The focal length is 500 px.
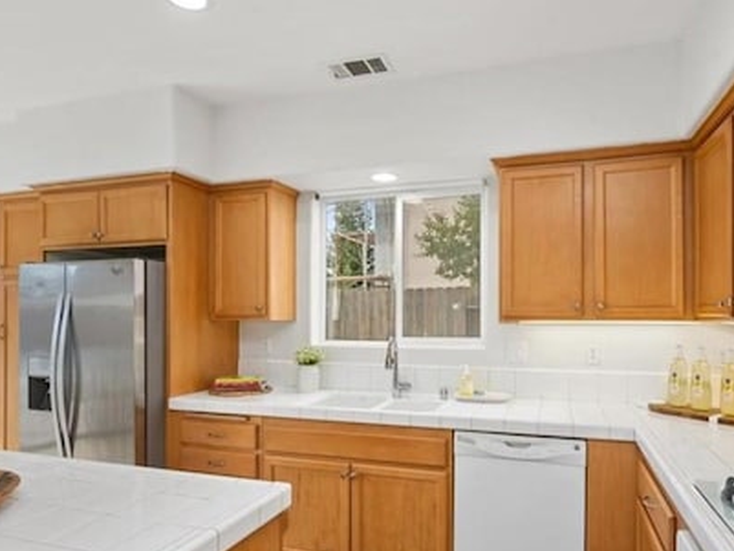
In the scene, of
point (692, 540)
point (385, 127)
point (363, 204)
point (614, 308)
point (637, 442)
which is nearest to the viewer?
point (692, 540)

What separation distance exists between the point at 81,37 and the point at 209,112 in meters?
0.82

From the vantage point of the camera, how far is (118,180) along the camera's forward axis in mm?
3232

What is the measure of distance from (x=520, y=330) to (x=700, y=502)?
1.72 meters

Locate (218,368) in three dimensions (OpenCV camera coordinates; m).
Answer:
(-0.97, 0.63, 3.41)

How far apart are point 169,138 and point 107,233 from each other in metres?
0.71

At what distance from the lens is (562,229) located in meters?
2.53

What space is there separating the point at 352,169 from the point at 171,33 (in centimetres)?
107

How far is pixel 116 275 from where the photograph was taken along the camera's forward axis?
292cm

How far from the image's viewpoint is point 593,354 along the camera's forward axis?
2.67 m

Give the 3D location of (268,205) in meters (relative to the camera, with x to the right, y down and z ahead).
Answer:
(-0.60, -0.42, 3.25)

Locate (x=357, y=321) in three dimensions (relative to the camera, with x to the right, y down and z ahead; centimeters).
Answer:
(-5, 32, 340)

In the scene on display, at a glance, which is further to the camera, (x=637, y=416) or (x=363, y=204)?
(x=363, y=204)

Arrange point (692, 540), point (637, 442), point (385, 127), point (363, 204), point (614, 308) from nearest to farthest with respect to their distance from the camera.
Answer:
point (692, 540), point (637, 442), point (614, 308), point (385, 127), point (363, 204)

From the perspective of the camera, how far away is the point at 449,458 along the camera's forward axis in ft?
7.64

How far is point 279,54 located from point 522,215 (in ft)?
4.89

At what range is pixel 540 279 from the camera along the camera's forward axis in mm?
2550

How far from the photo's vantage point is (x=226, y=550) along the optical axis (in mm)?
1132

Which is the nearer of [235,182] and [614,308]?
[614,308]

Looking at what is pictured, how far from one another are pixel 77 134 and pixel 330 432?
7.89 feet

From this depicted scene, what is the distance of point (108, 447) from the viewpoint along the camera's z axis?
9.44 ft

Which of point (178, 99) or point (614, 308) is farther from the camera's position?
point (178, 99)

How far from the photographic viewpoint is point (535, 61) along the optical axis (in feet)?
8.66
